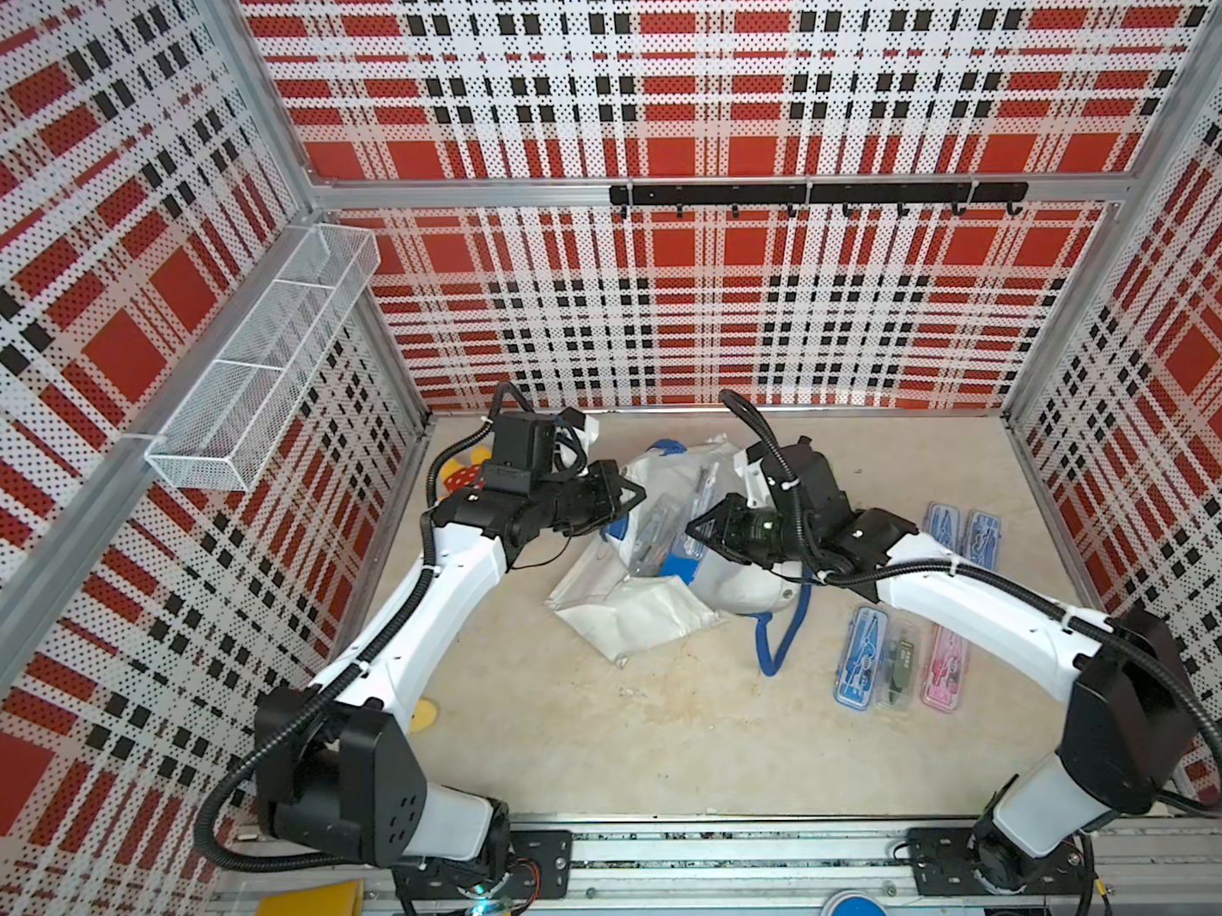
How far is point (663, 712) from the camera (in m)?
0.870
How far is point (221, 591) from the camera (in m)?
0.753
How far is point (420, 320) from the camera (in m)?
1.104
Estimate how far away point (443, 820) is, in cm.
56.6
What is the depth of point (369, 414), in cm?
111.5
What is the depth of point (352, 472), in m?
1.053
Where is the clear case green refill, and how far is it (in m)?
(896, 676), 0.882 m
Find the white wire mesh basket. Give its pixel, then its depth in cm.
(224, 436), 69.4 cm
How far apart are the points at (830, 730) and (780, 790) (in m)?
0.106
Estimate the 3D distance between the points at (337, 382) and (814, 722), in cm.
90.0
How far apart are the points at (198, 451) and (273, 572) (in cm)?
23.6
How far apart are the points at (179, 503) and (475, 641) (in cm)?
40.8
